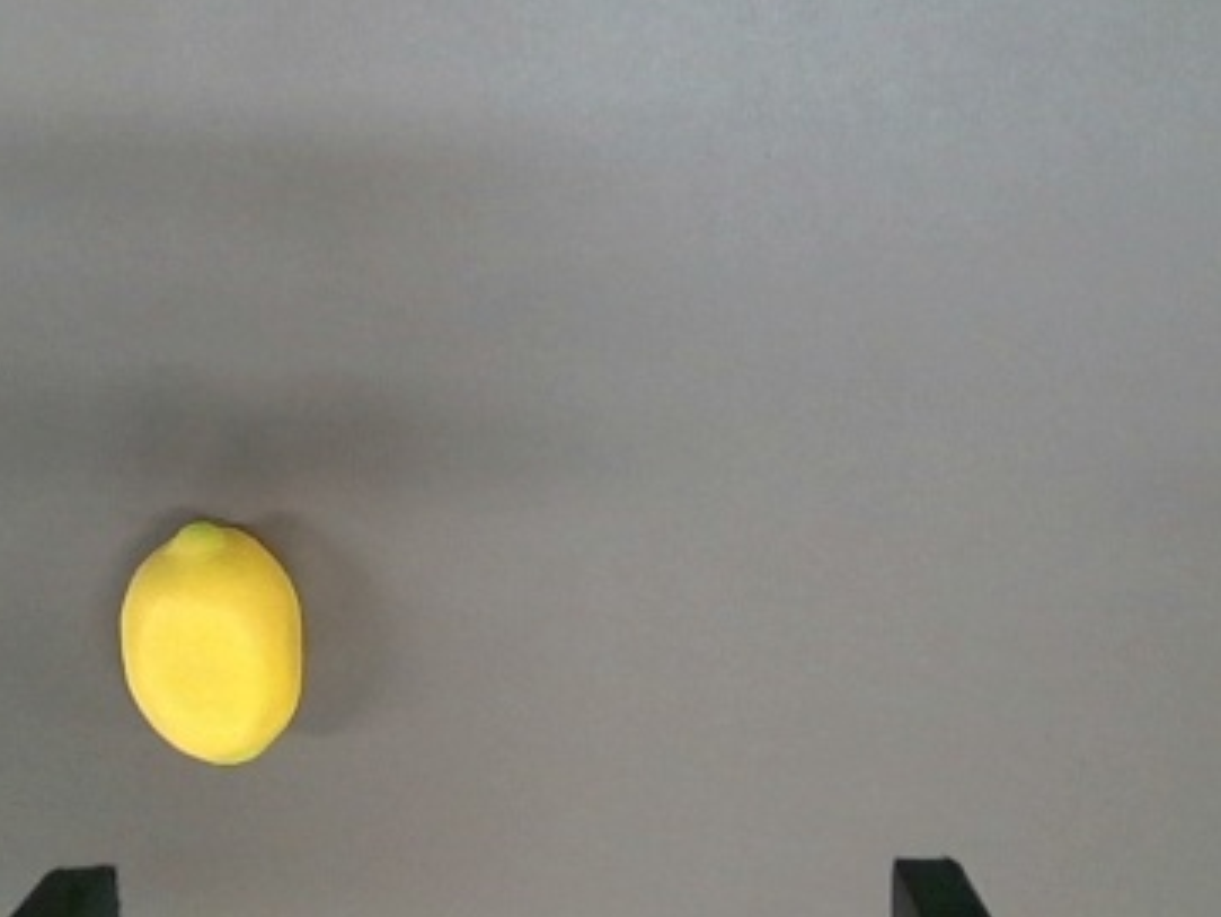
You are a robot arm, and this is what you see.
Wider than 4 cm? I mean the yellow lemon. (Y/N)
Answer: Y
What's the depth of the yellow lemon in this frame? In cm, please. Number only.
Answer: 44.9
